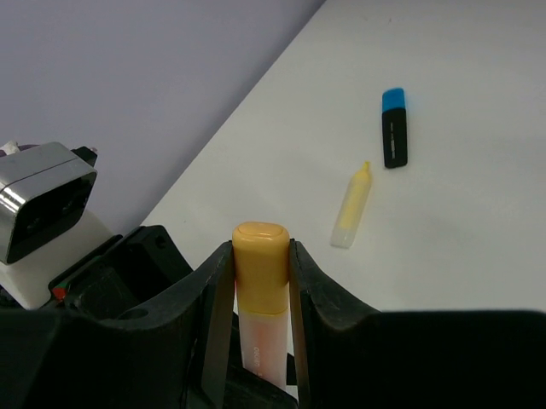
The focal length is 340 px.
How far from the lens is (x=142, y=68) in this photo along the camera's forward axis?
20.54 inches

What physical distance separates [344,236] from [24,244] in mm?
273

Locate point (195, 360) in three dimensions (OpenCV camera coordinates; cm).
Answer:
(-1.7, 3.2, 7.1)

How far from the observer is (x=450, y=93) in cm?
36.8

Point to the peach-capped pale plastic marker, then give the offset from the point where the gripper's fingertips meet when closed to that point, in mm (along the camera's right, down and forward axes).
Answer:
(258,349), offset (-2, 50, 12)

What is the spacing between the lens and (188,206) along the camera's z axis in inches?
21.28

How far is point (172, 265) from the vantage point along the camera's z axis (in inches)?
7.49

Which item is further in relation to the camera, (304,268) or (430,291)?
(430,291)

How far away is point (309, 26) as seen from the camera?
0.600m

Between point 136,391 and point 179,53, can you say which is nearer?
point 136,391

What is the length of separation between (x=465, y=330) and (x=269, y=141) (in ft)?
1.592

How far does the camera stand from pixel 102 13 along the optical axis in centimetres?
46.2

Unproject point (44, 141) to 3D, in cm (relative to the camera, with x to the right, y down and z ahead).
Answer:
(-34.1, -9.8, 49.4)

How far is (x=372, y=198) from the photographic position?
36.0 cm

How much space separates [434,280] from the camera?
28.7 centimetres

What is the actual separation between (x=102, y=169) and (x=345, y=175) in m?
0.404

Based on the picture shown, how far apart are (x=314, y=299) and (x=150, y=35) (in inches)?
21.48

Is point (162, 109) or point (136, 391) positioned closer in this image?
point (136, 391)
